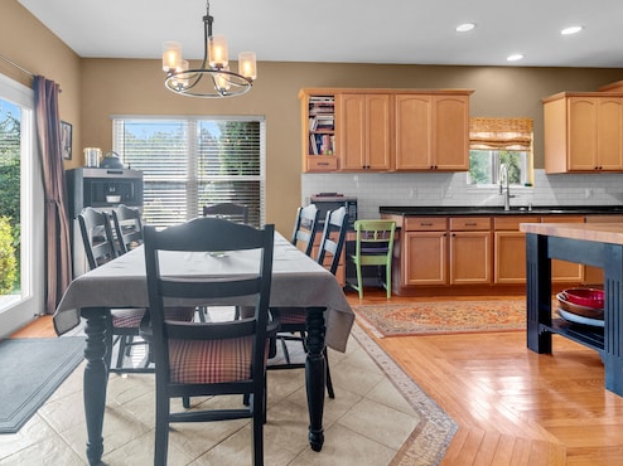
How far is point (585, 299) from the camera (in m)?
2.64
